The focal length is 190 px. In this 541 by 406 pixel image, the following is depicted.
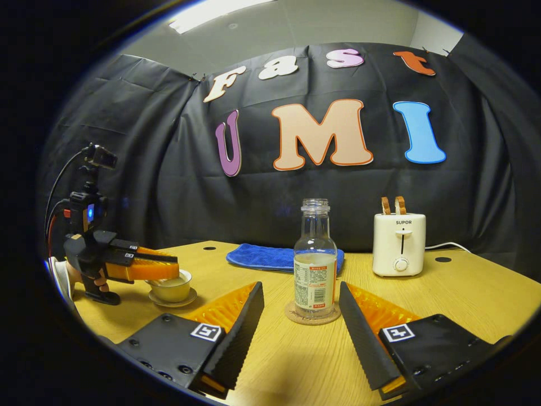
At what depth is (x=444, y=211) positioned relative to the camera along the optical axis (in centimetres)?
39.2

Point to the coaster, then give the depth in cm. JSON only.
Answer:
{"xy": [313, 317], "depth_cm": 20.7}

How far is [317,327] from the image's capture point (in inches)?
7.54

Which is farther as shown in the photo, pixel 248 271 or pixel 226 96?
pixel 226 96

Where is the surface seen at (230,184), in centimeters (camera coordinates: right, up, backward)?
(-18.5, 9.5, -81.8)

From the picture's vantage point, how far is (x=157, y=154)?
97.8cm

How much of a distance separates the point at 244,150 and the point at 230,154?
0.272ft

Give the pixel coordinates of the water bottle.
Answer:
(315, 259)

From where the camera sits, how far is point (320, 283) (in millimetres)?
203

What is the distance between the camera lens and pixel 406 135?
1.483ft

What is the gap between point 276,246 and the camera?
28.52 inches

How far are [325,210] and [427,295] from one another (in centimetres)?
27.4

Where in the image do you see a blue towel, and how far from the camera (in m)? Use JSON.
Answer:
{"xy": [277, 256], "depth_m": 0.487}

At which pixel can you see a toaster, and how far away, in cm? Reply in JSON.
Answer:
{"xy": [399, 244], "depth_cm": 30.2}

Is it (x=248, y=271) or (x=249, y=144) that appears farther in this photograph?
(x=249, y=144)

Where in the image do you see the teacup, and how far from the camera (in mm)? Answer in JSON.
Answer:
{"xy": [172, 289], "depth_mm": 228}

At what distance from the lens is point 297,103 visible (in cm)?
65.9

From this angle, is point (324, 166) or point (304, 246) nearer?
point (304, 246)

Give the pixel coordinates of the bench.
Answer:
(452, 299)

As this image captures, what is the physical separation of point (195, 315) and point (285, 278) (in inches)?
13.62

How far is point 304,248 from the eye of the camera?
0.723ft

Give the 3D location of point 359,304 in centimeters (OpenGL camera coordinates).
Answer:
(5.7, -7.8, -9.3)

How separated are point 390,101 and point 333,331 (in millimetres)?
792
